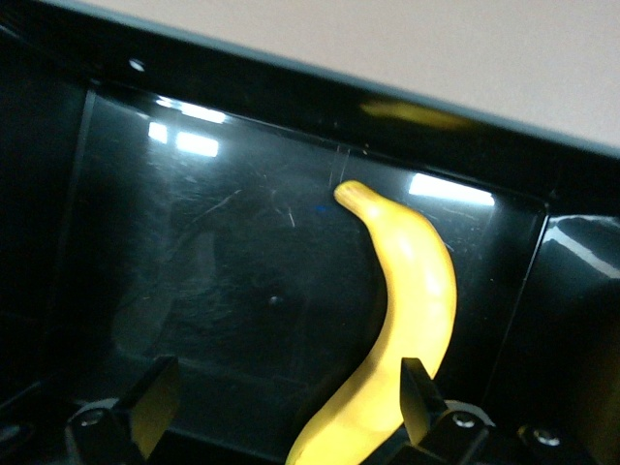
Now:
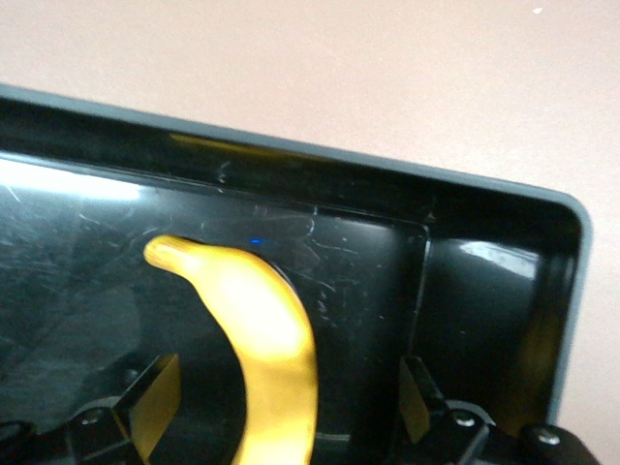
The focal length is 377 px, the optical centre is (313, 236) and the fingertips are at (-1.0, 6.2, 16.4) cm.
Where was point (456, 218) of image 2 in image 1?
[590, 195]
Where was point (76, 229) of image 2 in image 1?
[244, 173]
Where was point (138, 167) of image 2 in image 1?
[304, 126]
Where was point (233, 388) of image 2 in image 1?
[342, 324]
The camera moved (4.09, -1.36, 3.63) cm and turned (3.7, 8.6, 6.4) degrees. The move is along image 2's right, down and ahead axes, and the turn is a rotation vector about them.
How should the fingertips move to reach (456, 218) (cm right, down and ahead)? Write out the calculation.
Same point in image 1: (590, 195)
Lens distortion: small
Without the rotation = (590, 195) rotated by (-3.7, -8.6, -6.4) degrees = (505, 197)
Disparity in x = 505 - 456 = 49 px
Pixels from centre = 505 - 313 = 192 px
Depth = (focal length * move right - pixels from centre * move ahead) / disparity = (377 * 4.09 - 192 * 3.63) / 49 = (1541.93 - 696.96) / 49 = 844.97 / 49 = 17.2 cm
Right of the camera = (x - centre x) * depth / focal length = (456 - 313) * 17.2 / 377 = 6.5 cm
Down from the camera = (y - centre y) * depth / focal length = (218 - 236) * 17.2 / 377 = -0.8 cm
From the fingertips = (right, down, depth) - fingertips = (6.5, -0.8, 17.2) - (-1.0, 6.2, 16.4) = (7.5, -7.0, 0.8) cm
If I closed now, would that point be between the fingertips? no
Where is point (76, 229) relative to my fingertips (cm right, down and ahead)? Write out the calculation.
Same point in image 1: (244, 173)
Lens distortion: small
Without the rotation = (244, 173) rotated by (-3.7, -8.6, -6.4) degrees = (179, 207)
Disparity in x = 179 - 76 = 103 px
Pixels from centre = 179 - 313 = -134 px
Depth = (focal length * move right - pixels from centre * move ahead) / disparity = (377 * 4.09 - (-134) * 3.63) / 103 = (1541.93 - (-486.42)) / 103 = 2028.35 / 103 = 19.7 cm
Right of the camera = (x - centre x) * depth / focal length = (76 - 313) * 19.7 / 377 = -12.4 cm
Down from the camera = (y - centre y) * depth / focal length = (229 - 236) * 19.7 / 377 = -0.4 cm
From the fingertips = (right, down, depth) - fingertips = (-12.4, -0.4, 19.7) - (-1.0, 6.2, 16.4) = (-11.4, -6.6, 3.3) cm
If I closed now, would that point be between the fingertips? no
